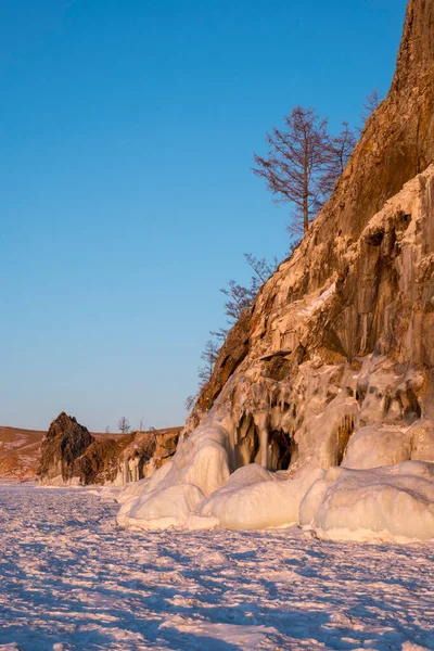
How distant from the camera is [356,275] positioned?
54.7ft

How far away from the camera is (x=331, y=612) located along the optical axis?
5.36 m

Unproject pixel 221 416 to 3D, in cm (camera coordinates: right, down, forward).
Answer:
(13, 242, 1770)

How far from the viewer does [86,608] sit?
5.73 m

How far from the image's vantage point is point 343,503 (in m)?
9.98

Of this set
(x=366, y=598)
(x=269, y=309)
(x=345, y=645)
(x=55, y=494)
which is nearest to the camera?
(x=345, y=645)

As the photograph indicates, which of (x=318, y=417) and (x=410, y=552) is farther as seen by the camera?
(x=318, y=417)

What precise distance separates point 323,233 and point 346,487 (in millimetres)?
10325

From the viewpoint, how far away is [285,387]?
55.7 feet

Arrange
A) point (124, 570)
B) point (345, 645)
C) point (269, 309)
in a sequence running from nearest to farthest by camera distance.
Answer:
point (345, 645) < point (124, 570) < point (269, 309)

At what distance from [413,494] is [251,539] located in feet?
8.25

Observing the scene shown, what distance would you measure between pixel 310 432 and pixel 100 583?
9322mm

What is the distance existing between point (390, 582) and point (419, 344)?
7.37 metres

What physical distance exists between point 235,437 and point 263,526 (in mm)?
5441

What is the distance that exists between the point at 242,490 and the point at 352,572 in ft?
17.7

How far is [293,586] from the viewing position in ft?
21.2

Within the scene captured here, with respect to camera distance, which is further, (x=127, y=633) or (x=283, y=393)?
(x=283, y=393)

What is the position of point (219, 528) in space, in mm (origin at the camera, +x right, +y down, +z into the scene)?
(49, 3659, 11938)

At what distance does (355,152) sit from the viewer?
732 inches

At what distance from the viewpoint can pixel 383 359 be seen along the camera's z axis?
1423 centimetres

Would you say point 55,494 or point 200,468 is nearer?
point 200,468

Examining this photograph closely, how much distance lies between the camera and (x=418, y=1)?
59.3ft

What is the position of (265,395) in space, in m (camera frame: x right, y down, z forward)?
(1.24, 1.80, 17.05)
